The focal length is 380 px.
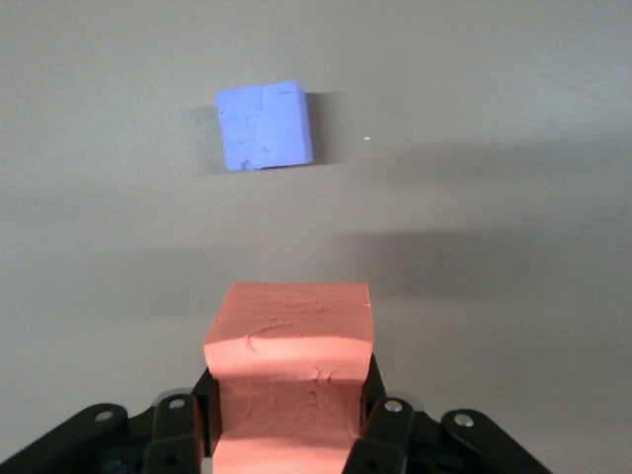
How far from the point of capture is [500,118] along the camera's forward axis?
32.1 cm

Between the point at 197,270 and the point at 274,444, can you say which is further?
the point at 197,270

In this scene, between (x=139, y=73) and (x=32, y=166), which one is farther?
(x=32, y=166)

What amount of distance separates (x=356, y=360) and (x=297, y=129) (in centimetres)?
19.4

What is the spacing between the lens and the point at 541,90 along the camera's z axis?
12.32 inches

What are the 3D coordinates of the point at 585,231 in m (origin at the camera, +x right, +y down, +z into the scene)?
(0.237, -0.009, 0.338)

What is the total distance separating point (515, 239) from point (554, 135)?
0.093 m

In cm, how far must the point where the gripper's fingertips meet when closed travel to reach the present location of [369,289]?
21.2

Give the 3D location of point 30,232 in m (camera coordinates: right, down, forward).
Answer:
(-0.289, -0.009, 0.380)

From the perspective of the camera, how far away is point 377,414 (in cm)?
11.2

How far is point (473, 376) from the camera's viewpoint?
381mm

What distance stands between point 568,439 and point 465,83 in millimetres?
369

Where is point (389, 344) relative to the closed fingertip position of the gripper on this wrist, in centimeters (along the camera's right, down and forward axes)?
(8.0, 4.0, 21.5)

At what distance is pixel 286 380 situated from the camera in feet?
0.434

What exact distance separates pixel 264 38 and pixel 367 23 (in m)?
0.087

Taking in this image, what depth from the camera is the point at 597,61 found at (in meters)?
0.305

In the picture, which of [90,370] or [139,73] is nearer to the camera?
[139,73]

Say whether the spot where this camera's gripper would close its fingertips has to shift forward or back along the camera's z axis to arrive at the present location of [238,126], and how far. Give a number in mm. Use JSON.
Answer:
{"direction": "forward", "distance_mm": 117}

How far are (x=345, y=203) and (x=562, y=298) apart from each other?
8.73 inches

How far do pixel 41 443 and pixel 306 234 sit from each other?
276 millimetres

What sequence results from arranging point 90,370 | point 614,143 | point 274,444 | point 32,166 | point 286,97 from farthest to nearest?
point 90,370, point 32,166, point 614,143, point 286,97, point 274,444

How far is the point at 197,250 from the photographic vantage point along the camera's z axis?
14.59 inches

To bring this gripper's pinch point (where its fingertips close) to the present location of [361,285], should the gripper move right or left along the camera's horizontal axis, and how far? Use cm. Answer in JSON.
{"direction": "right", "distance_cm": 3.0}

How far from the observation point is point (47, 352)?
0.413 m

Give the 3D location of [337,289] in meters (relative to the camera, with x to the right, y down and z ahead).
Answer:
(0.008, 0.021, 0.169)

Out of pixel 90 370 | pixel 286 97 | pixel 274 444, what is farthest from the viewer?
pixel 90 370

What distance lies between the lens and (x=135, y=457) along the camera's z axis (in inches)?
4.10
